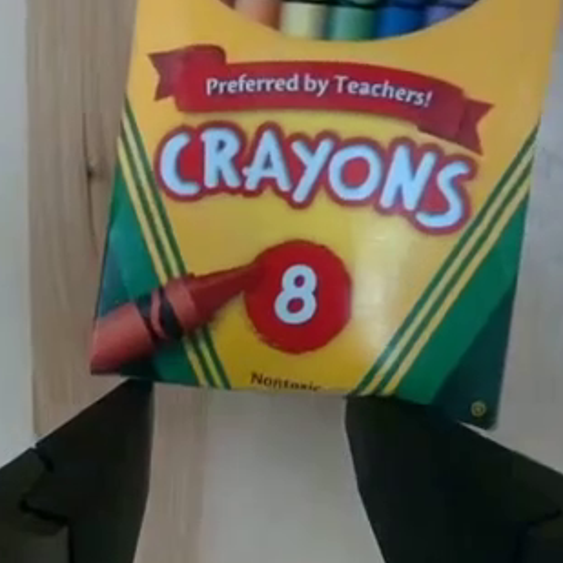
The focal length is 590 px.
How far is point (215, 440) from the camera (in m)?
0.127
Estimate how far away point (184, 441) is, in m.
0.127
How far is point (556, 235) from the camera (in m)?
0.114
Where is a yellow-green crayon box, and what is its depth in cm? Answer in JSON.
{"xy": [323, 179], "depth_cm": 9.0}
